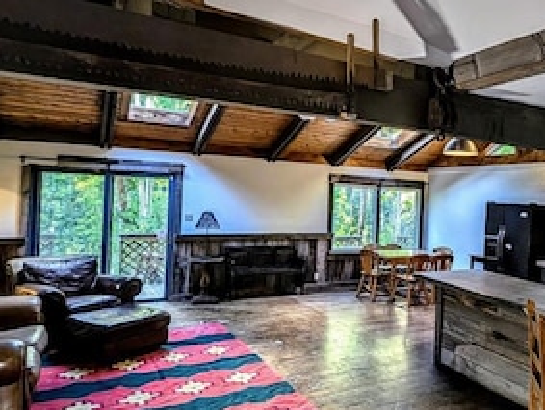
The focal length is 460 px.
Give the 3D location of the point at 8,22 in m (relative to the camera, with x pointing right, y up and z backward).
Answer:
(-0.80, 0.61, -1.83)

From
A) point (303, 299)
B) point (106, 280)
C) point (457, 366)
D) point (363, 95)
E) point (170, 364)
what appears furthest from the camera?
point (303, 299)

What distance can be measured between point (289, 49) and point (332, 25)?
0.22 meters

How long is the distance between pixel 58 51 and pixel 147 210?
580 centimetres

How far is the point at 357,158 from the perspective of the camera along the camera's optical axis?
26.8ft

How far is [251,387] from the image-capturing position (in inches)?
156

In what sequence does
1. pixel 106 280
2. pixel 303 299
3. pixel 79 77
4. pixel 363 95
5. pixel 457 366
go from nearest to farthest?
1. pixel 79 77
2. pixel 363 95
3. pixel 457 366
4. pixel 106 280
5. pixel 303 299

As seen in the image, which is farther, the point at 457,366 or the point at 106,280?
the point at 106,280

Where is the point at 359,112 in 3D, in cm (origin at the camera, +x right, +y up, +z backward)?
(47, 46, -227)

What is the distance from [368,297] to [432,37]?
578cm

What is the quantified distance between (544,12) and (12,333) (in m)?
4.26

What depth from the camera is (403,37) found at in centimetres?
215

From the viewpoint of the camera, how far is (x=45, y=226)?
23.3ft

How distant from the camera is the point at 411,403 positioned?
3415 mm

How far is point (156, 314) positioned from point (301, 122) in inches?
121

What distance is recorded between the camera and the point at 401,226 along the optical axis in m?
8.83

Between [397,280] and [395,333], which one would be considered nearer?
[395,333]

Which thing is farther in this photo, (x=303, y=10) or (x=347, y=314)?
(x=347, y=314)

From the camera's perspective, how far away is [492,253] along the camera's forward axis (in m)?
6.68

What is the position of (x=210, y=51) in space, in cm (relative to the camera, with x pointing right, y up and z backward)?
(-20, 62, -199)

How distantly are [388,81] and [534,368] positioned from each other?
1.70 metres

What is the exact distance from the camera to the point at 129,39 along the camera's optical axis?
1906 mm

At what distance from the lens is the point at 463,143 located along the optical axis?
286 inches
